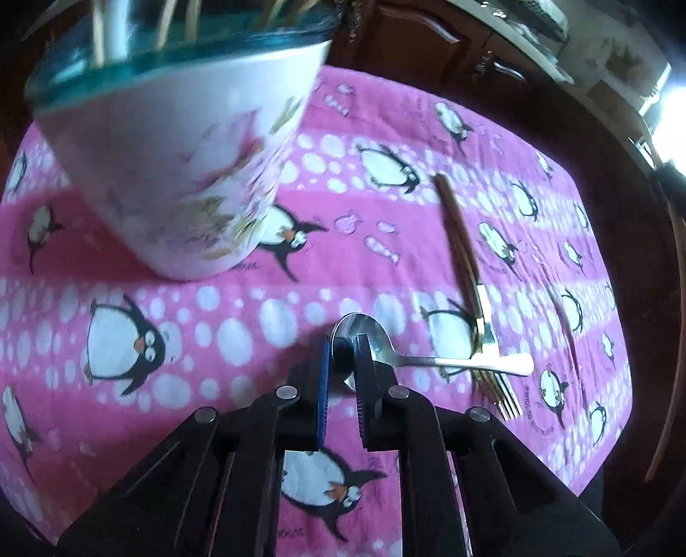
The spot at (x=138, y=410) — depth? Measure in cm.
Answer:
roughly 8.5 cm
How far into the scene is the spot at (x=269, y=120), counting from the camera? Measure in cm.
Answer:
roughly 6.5 cm
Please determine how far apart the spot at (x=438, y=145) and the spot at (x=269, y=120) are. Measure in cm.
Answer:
roughly 21.7 cm
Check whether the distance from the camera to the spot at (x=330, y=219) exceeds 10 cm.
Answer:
yes
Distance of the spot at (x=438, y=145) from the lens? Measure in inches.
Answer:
roughly 8.8 in
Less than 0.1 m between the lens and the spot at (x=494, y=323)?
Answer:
no
